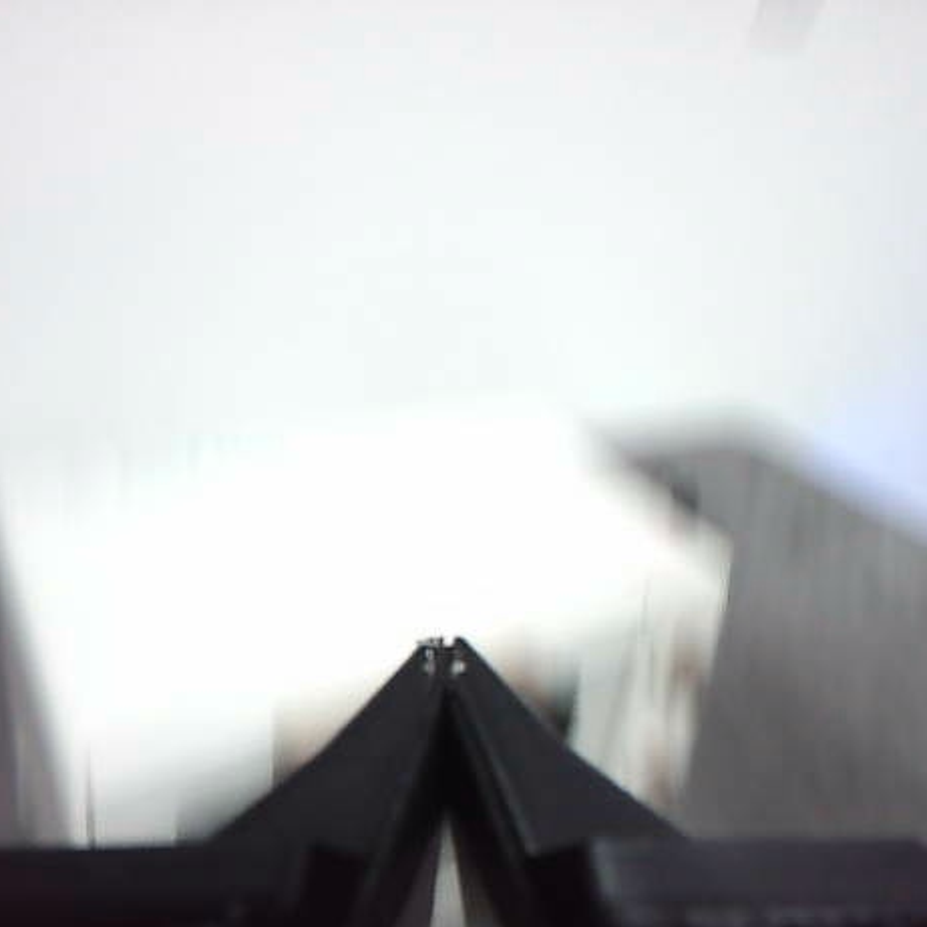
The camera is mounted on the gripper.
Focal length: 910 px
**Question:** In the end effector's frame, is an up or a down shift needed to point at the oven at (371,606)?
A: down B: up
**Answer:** A: down

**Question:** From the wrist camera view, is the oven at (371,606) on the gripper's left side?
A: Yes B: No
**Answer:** A: Yes

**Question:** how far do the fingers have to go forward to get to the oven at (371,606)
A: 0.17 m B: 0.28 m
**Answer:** B: 0.28 m

